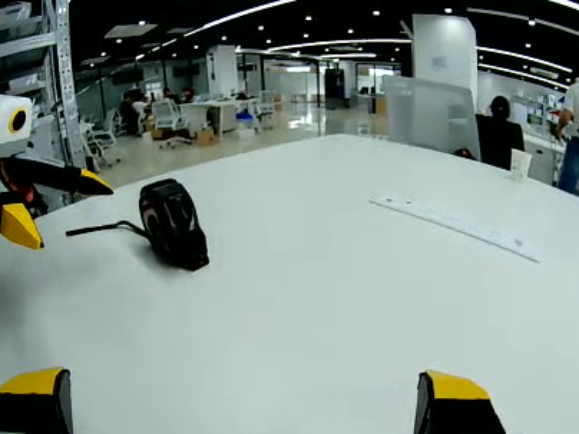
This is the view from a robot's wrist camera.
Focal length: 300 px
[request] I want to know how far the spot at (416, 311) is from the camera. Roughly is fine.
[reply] around 10in
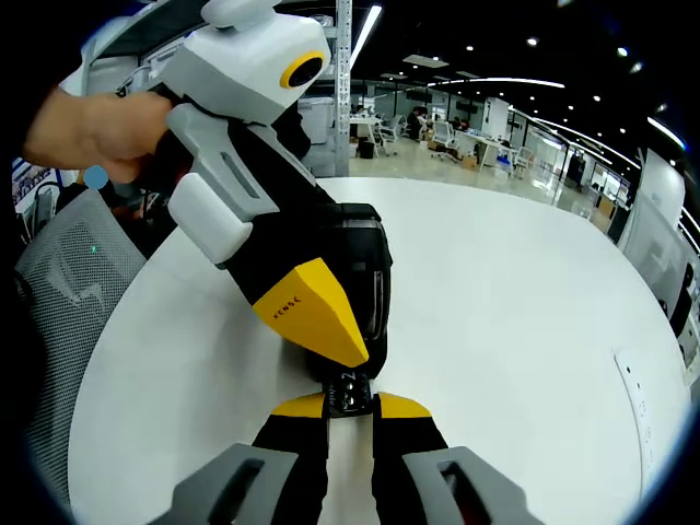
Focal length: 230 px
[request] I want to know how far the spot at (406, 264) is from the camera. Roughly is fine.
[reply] around 9in
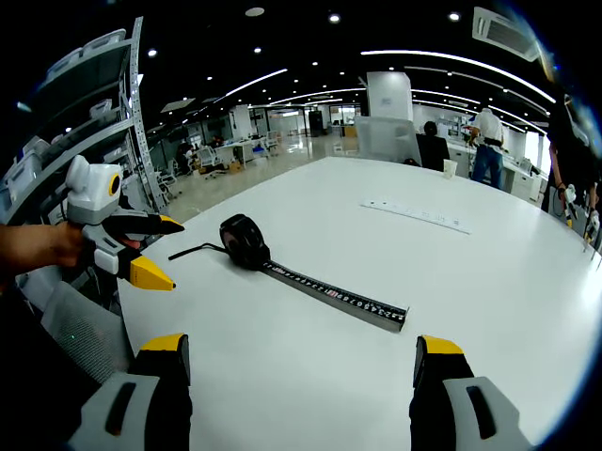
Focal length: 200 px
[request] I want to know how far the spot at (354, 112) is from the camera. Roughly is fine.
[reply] around 200in
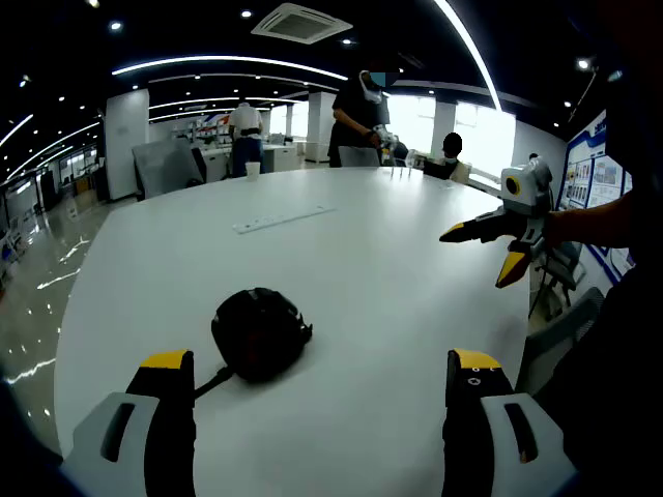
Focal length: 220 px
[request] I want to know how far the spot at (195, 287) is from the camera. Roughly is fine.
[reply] around 12in
